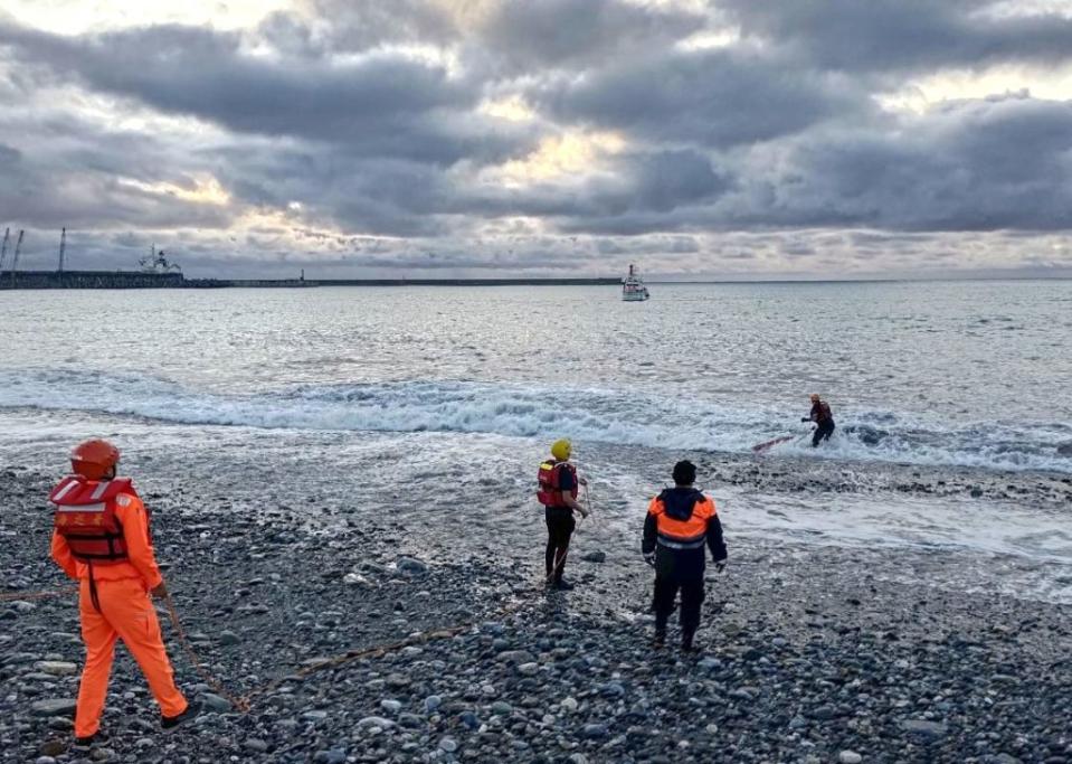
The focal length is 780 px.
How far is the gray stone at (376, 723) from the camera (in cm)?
741.0
